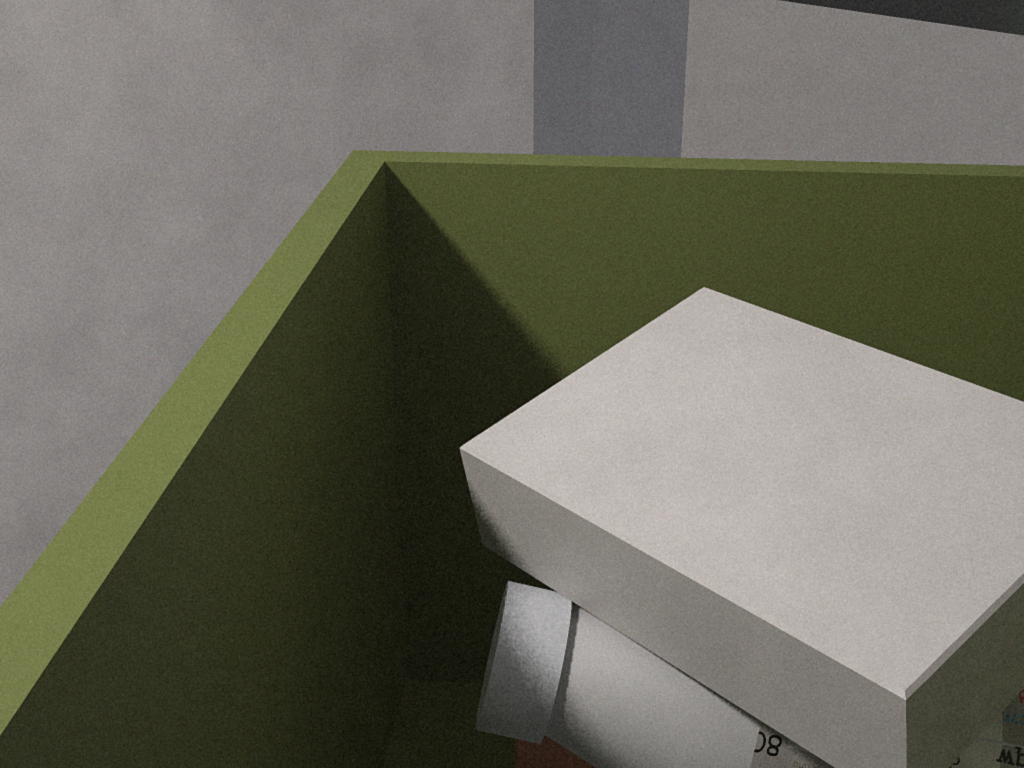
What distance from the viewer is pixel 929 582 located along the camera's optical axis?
0.212m

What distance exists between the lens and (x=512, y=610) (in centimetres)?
25.5

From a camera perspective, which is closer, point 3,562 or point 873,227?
point 873,227

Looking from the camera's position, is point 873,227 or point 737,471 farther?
point 873,227

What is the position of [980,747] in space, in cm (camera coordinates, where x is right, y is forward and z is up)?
(8.7, 24.5, -6.8)

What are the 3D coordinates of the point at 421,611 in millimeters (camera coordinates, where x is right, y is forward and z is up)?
(-28, 403, -70)

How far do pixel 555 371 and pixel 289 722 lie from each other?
0.136 m

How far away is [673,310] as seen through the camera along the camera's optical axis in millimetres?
294

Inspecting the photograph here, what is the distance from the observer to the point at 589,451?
0.841 ft

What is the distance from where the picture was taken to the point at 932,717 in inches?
7.98

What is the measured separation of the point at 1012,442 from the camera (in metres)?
0.237

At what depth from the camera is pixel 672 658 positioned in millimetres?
241

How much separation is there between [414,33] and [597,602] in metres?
0.599

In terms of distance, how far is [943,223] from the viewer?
1.108 feet

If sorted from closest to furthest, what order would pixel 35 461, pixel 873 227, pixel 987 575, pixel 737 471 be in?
pixel 987 575
pixel 737 471
pixel 873 227
pixel 35 461

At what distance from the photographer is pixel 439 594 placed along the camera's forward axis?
1.313 feet

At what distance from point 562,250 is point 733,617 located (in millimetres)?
153

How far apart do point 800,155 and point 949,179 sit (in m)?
3.035

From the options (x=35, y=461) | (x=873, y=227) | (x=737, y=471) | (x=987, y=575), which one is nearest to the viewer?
(x=987, y=575)

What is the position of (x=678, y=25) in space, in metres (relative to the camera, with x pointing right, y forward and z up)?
(0.197, 1.559, 0.425)

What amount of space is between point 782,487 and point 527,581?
0.554 ft

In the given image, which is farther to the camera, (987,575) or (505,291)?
(505,291)

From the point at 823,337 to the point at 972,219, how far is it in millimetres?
87
